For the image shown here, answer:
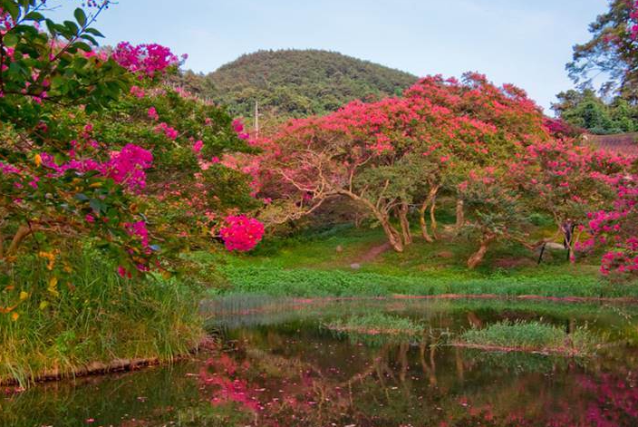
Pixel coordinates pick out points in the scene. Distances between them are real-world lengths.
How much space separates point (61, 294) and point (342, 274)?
13.6m

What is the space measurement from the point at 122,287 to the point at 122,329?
2.08 ft

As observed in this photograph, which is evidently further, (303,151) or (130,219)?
(303,151)

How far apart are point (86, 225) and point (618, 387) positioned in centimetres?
719

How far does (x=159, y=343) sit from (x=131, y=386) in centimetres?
145

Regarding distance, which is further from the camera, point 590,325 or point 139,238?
point 590,325

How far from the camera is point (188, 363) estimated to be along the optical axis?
898 cm

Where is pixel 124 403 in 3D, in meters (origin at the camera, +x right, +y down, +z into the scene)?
(-2.30, 2.25, 6.67)

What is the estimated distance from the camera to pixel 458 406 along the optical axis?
6594 mm

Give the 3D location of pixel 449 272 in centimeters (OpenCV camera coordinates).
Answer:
(512, 230, 2198)

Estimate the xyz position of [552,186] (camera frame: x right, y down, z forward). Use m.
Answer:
(8.15, -0.95, 19.70)

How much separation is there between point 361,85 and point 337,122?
36844mm

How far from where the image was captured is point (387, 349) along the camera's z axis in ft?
33.7

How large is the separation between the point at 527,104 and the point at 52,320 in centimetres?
2364

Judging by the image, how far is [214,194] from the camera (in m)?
11.3

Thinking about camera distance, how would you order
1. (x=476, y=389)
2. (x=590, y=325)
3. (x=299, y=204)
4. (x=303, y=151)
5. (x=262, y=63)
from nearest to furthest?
(x=476, y=389) < (x=590, y=325) < (x=303, y=151) < (x=299, y=204) < (x=262, y=63)

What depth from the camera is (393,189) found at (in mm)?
21775

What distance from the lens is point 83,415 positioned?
619 cm

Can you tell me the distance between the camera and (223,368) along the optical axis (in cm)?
878

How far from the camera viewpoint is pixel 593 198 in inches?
775

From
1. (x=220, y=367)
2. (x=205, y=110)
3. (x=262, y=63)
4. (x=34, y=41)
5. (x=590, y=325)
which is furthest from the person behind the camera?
(x=262, y=63)

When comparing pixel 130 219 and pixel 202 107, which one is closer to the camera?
pixel 130 219

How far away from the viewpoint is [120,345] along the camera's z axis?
27.4ft
